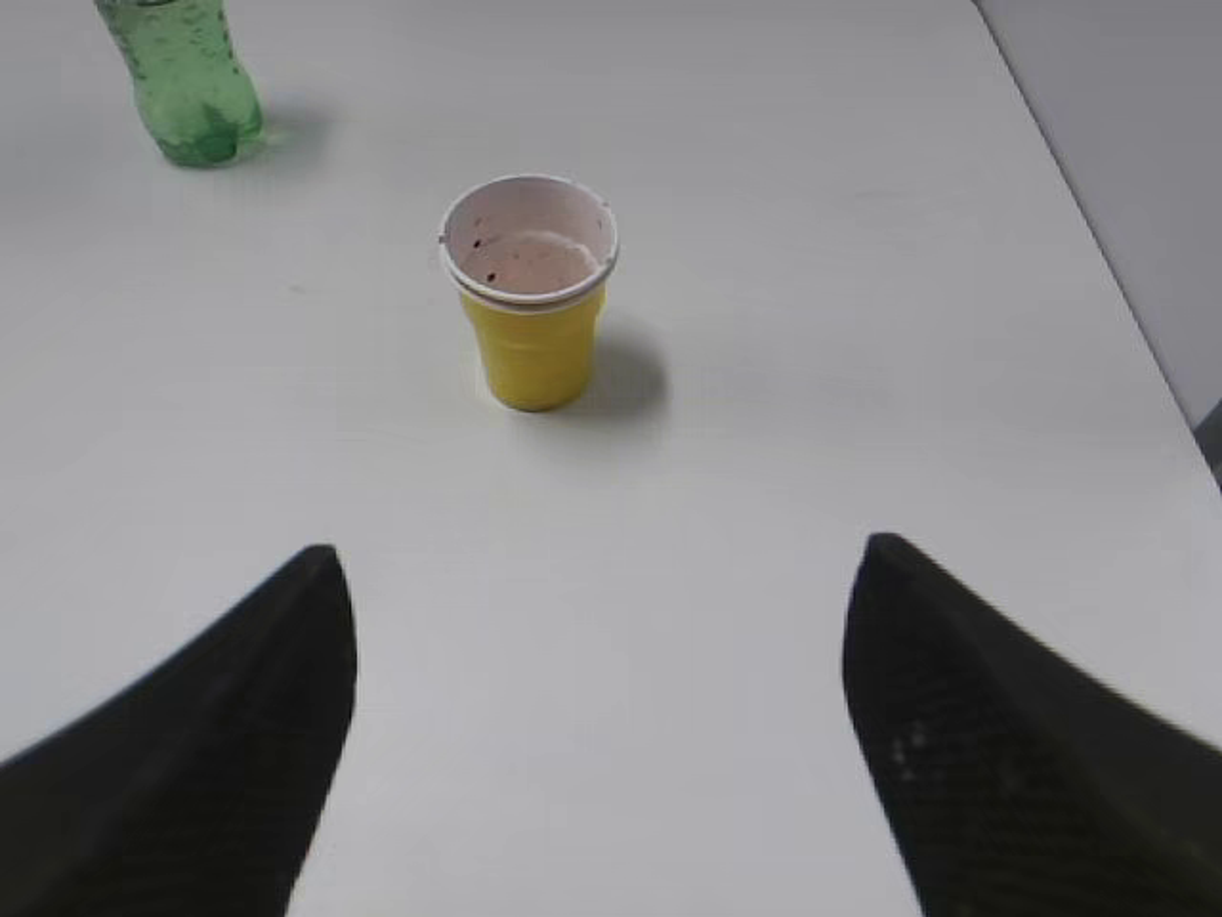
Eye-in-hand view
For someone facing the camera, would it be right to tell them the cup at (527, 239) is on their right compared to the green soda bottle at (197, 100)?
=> no
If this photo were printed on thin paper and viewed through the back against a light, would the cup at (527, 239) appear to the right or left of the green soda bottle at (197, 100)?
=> left
